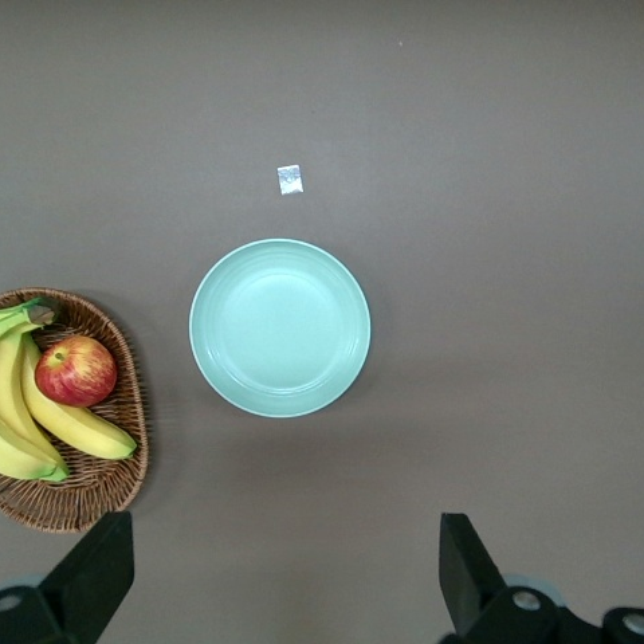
Q1. how far is the red apple from the camera along each axis (x right, y up, z backward)? give three numbers in centimetres.
A1. (-24.9, -4.5, -52.9)

